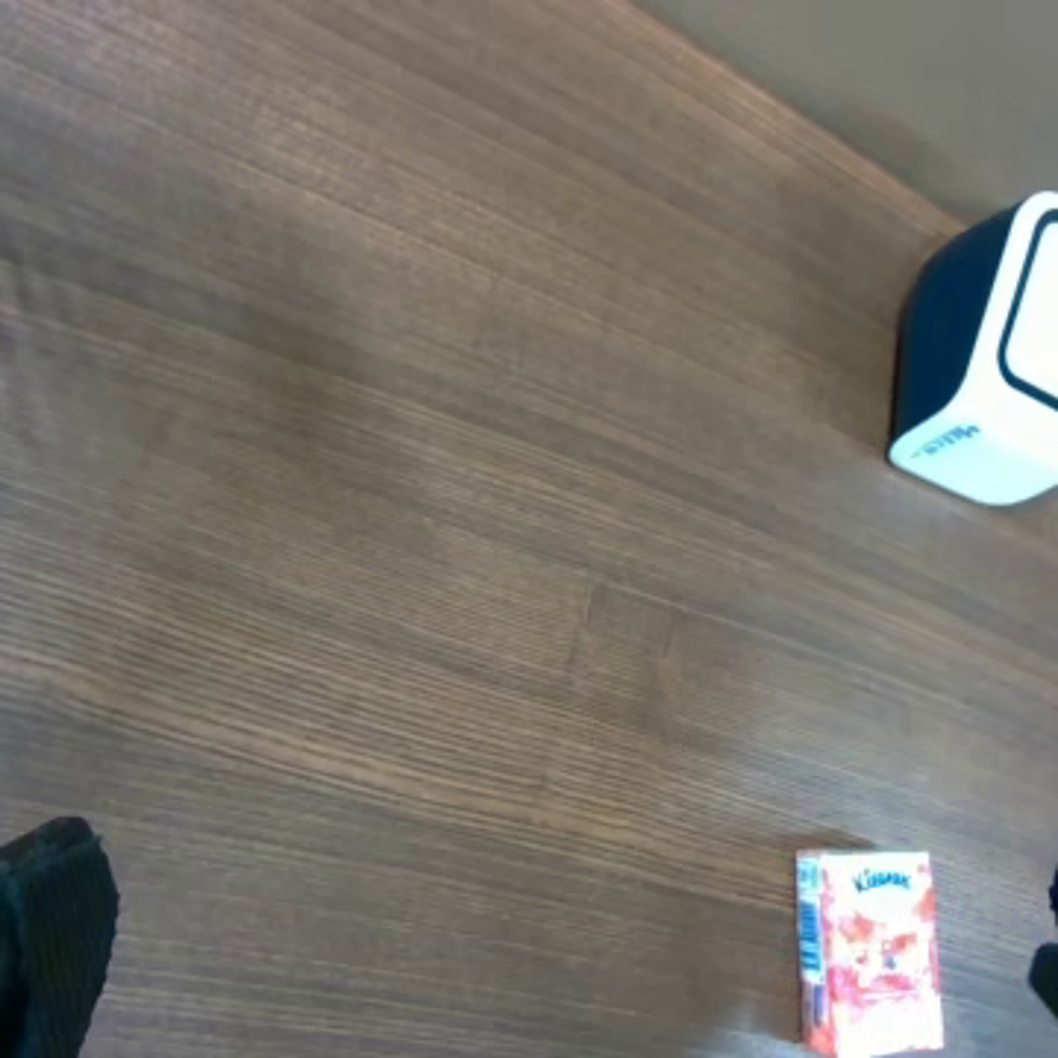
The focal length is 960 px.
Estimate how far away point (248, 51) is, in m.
0.357
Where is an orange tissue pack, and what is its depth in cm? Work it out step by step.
Location: (865, 891)
Opposite edges: (799, 955), (934, 948)
Size in pixels = sqrt((934 - 799)^2 + (955 - 948)^2) = 135 px
Physical size ≈ 5.6 cm
Depth = focal length * physical size / size in pixels = 960 * 5.6 / 135 = 39.8 cm
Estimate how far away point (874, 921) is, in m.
0.377
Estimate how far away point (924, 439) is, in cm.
44.4
